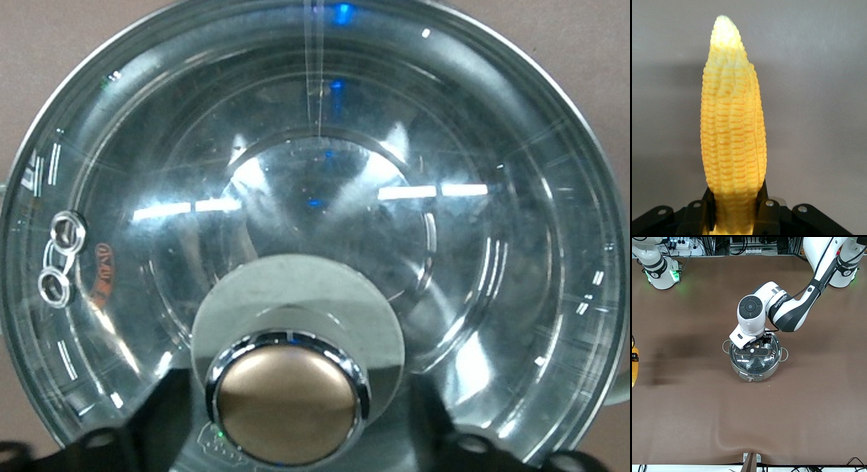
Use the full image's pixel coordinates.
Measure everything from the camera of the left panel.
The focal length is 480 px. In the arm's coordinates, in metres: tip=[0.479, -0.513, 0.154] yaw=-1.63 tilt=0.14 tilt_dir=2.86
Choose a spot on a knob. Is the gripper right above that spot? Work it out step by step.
Knob: pixel (296, 428)
Going straight down, the gripper lands at: (299, 406)
Offset right in the image ≈ 0.002 m
Offset up in the image ≈ 0.016 m (measured parallel to the ground, though from here the point appears below the landing spot)
Image right, in the arm's axes = (cos(yaw), sin(yaw)) = (cos(-1.63), sin(-1.63)) = (-0.059, -0.998)
Image up, in the arm's axes = (-sin(yaw), cos(yaw)) = (0.998, -0.059)
Move = offset right × image right + offset up × image up = 0.002 × (-0.059, -0.998) + 0.016 × (0.998, -0.059) = (0.016, -0.003) m
Goal = tip + move = (0.479, -0.513) + (0.016, -0.003) = (0.495, -0.516) m
Length of the move = √(0.016² + (-0.003)²) = 0.016 m
Lined up (within 0.02 m)? 0.016 < 0.02, so yes
